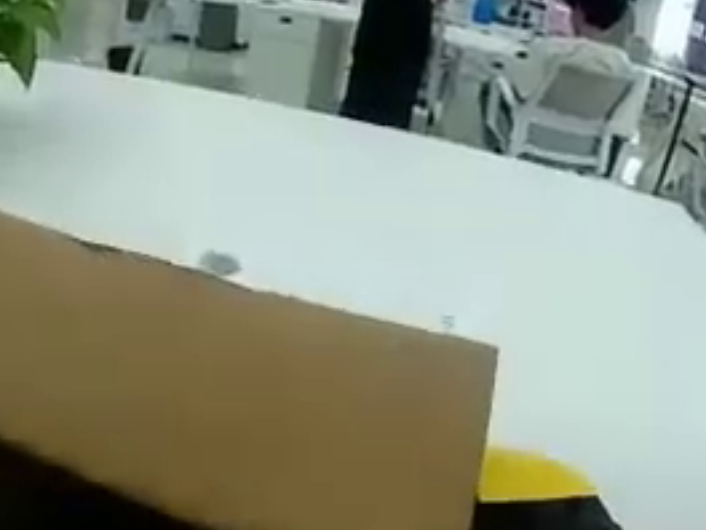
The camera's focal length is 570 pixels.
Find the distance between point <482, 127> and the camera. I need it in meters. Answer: I'd estimate 2.833 m.
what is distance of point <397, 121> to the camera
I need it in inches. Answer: The camera is 110.7 in from point <397, 121>.
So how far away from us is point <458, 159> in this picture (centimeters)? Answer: The depth is 92.5 cm.
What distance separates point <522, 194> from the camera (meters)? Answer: It's 0.835 m away.
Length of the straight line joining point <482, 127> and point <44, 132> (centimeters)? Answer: The distance is about 246.7 cm.
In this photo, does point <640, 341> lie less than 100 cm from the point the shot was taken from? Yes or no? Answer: yes
